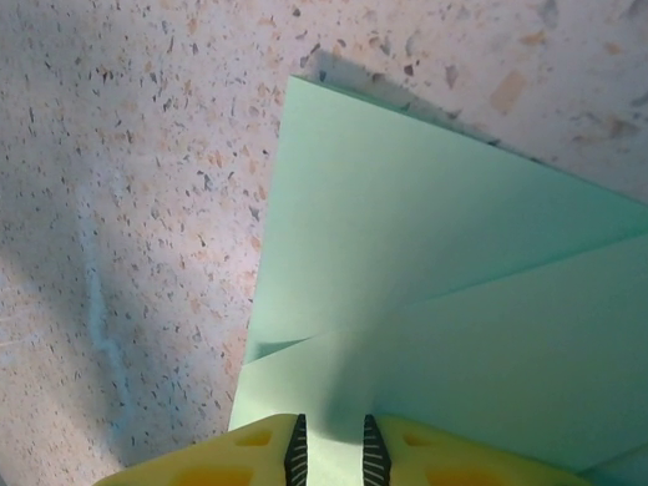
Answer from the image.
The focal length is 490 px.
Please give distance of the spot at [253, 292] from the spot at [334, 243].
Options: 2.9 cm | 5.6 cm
2.9 cm

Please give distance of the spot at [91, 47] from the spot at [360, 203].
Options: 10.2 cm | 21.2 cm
10.2 cm

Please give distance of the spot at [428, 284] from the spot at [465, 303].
0.7 cm.

